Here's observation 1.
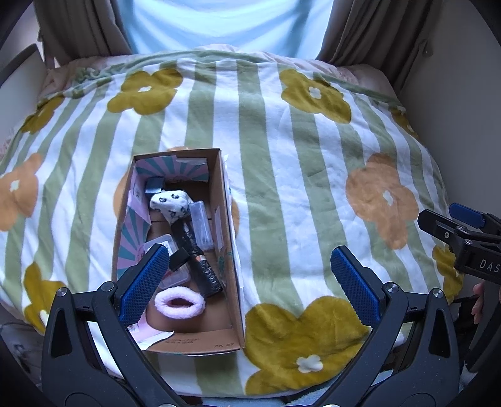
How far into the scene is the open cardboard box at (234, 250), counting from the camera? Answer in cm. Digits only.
25.1

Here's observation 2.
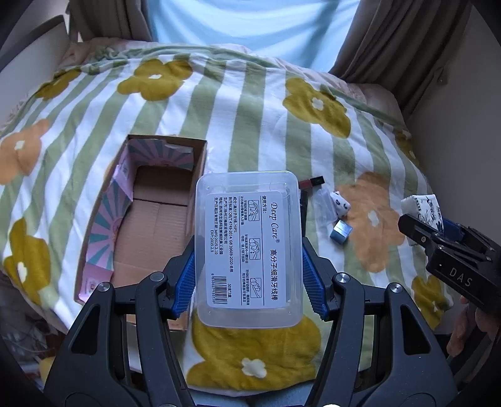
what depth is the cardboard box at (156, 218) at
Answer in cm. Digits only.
34.7

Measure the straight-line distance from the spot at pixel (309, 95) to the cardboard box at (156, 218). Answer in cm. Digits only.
59.7

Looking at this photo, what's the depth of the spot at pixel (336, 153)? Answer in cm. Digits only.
49.5

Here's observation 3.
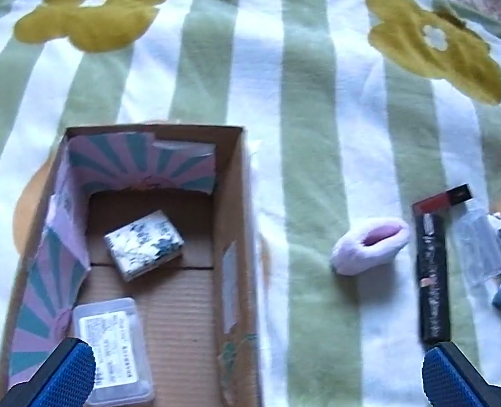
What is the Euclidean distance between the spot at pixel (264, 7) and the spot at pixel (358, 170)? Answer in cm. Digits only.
32.5

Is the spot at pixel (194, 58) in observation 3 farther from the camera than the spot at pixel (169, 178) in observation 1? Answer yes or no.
Yes.

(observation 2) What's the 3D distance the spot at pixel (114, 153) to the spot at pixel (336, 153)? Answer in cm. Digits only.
58.8

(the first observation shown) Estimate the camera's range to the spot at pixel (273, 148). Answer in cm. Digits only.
46.9

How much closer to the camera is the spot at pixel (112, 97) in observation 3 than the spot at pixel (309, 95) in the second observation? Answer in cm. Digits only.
12.2

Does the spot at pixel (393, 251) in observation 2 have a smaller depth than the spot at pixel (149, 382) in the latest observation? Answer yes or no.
No.

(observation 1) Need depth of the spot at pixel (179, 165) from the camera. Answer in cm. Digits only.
34.6

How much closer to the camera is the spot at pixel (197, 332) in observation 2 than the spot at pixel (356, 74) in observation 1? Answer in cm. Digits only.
46.2

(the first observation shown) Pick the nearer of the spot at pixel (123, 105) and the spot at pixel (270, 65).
spot at pixel (123, 105)

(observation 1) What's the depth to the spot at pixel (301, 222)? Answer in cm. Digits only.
39.7

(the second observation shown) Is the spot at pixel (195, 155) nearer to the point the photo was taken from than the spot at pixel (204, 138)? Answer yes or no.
Yes.

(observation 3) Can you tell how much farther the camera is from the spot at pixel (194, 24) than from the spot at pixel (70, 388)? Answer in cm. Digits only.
42.1

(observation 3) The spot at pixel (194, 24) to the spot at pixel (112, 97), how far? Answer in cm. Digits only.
15.9

